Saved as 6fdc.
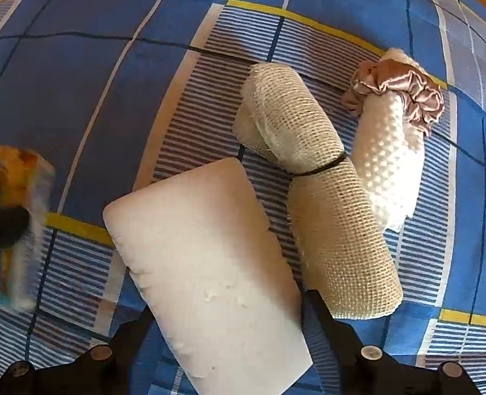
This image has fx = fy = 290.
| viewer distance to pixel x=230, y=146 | 140 millimetres |
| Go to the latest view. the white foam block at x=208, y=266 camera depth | 100 millimetres |
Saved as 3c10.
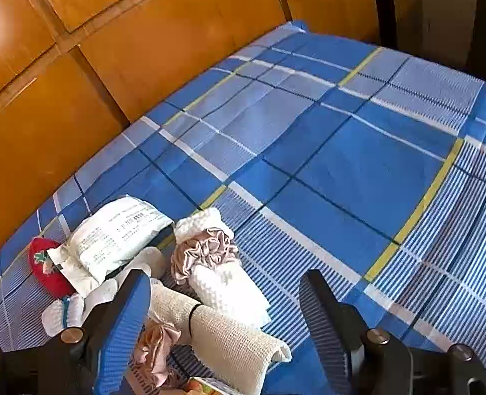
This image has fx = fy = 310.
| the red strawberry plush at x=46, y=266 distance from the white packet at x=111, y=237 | 92 millimetres |
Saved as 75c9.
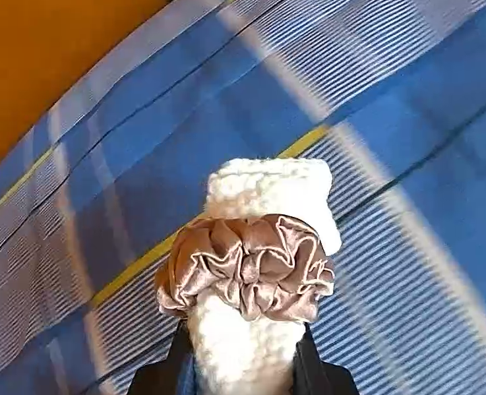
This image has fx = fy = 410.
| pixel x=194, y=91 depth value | 262 millimetres |
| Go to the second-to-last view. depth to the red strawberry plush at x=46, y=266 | 265 millimetres |
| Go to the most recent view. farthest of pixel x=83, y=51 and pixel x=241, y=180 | pixel x=83, y=51 |
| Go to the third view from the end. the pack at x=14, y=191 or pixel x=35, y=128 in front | the pack at x=14, y=191 |
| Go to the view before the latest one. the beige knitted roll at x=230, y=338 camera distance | 162 millimetres |
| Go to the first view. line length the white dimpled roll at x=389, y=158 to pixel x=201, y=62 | 108 millimetres |
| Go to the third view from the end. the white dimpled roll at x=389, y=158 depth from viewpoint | 116 millimetres |
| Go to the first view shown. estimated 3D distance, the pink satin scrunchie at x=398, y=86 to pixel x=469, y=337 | 165 millimetres |
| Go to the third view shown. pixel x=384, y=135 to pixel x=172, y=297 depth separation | 82 millimetres |
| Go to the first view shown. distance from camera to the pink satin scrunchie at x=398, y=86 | 114 millimetres |
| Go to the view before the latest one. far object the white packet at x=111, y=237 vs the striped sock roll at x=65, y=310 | the white packet |
